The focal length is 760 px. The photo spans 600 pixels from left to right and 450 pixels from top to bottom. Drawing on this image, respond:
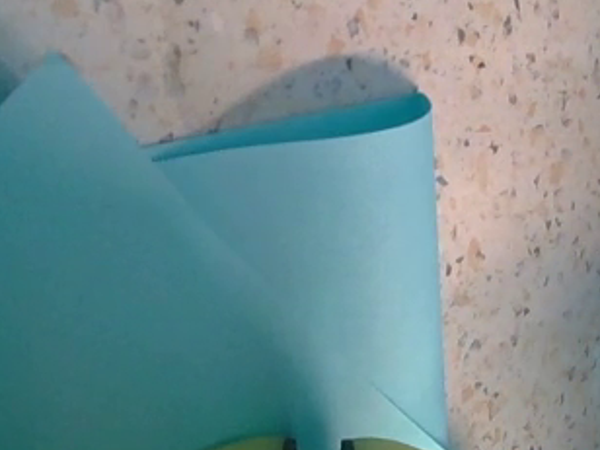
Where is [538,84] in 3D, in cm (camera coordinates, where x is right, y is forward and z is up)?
(3.8, 11.9, 2.2)

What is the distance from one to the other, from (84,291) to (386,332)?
1.80 inches

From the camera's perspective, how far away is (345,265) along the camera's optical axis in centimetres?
9.6

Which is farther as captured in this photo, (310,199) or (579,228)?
(579,228)

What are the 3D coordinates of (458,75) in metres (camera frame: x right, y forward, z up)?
(0.022, 0.106, 0.021)

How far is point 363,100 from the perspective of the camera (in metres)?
0.094

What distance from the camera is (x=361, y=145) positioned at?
9.2cm

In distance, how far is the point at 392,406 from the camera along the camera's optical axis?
109 millimetres

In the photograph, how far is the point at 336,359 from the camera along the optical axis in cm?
9.9

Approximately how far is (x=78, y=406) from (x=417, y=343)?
2.02 inches

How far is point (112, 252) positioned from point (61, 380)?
13mm

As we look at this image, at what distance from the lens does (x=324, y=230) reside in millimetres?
92

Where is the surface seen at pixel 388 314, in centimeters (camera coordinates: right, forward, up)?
(1.2, 10.3, -1.2)

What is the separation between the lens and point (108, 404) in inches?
3.07

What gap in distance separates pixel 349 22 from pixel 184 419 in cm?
5.0

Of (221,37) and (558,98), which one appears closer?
(221,37)

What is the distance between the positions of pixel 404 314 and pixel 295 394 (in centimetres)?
2.0

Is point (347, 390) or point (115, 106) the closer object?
point (115, 106)

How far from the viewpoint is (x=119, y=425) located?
7.9 cm

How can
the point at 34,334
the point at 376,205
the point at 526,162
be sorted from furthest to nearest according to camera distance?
1. the point at 526,162
2. the point at 376,205
3. the point at 34,334

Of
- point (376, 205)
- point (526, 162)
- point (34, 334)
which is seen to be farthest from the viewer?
point (526, 162)

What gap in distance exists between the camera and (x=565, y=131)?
12.8 cm
